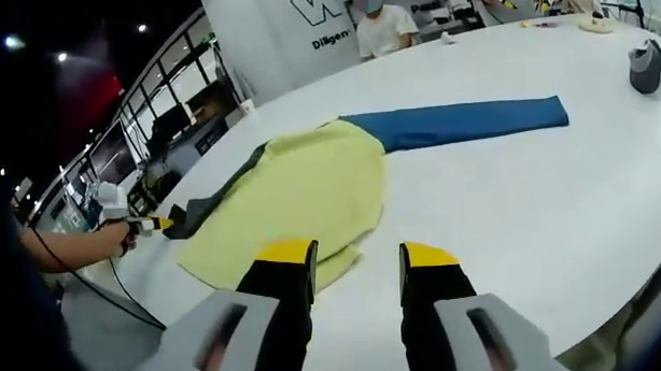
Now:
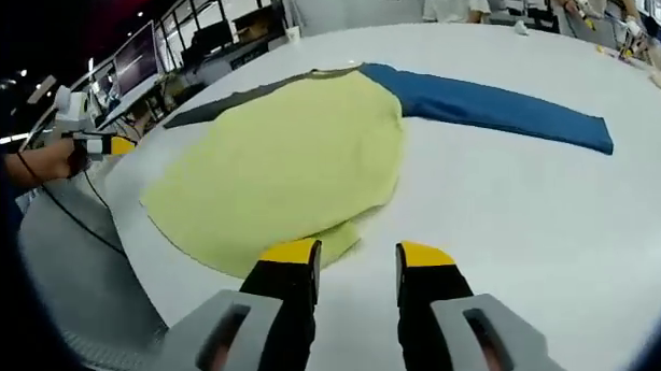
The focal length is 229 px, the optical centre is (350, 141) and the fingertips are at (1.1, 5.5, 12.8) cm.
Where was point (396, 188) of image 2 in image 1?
[383, 213]
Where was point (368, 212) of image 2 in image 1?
[363, 235]
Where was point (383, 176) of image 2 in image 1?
[372, 205]
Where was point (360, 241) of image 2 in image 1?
[360, 255]
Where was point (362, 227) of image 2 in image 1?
[360, 246]
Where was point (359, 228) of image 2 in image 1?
[358, 246]
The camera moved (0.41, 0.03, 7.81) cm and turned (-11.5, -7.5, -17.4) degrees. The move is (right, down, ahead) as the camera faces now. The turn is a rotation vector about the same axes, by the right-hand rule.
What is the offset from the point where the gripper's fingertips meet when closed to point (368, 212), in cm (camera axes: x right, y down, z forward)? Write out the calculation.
In image 1: (363, 235)
Lens distortion: too large to triangulate
Depth ~ 17.6 cm
Right of the camera ~ 1.4 cm
Down from the camera ~ 5.7 cm
Offset = (right, down, depth) - fingertips = (1.4, 5.7, 17.6) - (1.1, 5.5, 12.8) = (0.3, 0.2, 4.8) cm
Would closing now pinch that exact spot? no
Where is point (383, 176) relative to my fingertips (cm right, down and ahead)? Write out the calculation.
In image 1: (372, 205)
Lens distortion: too large to triangulate
Depth ~ 20.3 cm
Right of the camera = (x - centre x) * depth / focal length = (383 - 350) * 20.3 / 229 = 2.9 cm
Down from the camera = (y - centre y) * depth / focal length = (176 - 141) * 20.3 / 229 = 3.1 cm
Offset = (right, down, depth) - fingertips = (2.9, 3.1, 20.3) - (1.1, 5.5, 12.8) = (1.8, -2.4, 7.5) cm
Would closing now pinch that exact spot? no
